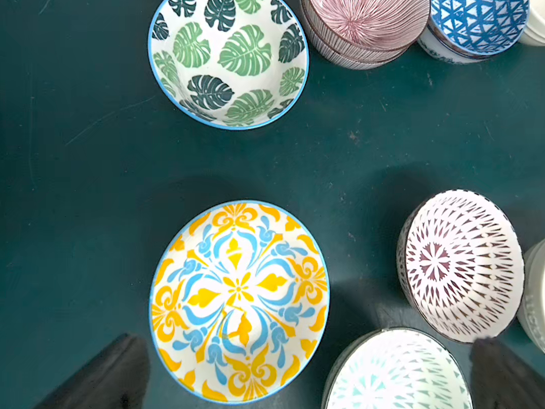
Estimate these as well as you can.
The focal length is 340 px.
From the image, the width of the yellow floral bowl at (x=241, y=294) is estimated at 4.6 inches.
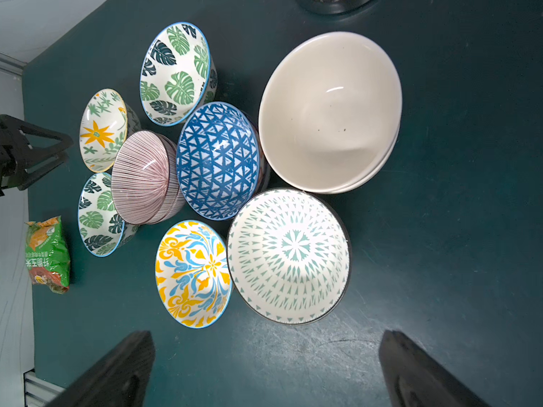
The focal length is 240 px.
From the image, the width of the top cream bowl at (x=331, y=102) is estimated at 4.5 inches.
